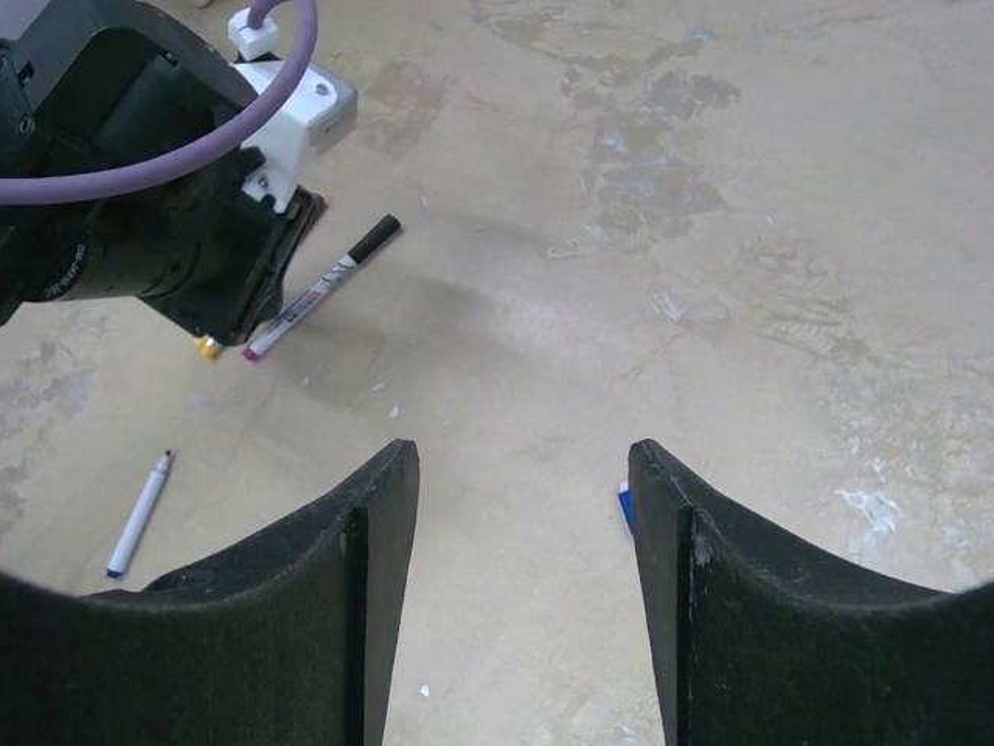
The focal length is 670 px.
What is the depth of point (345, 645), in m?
0.089
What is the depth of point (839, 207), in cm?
40.5
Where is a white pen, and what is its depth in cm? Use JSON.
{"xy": [117, 566], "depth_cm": 42.7}
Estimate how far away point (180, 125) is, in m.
0.245
